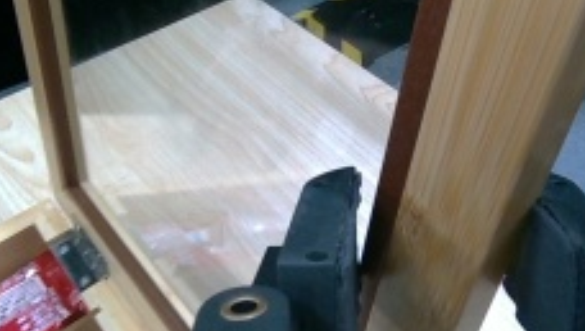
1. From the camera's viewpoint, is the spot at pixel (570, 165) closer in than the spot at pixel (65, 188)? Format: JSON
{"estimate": false}
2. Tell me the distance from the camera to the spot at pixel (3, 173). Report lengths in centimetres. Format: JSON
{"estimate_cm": 43.5}
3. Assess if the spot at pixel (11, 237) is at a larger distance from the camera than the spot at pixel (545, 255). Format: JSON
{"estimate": true}
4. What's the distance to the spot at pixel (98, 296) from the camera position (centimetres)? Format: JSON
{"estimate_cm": 26.2}
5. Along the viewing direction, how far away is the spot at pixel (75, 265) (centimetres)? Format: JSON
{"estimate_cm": 27.7}
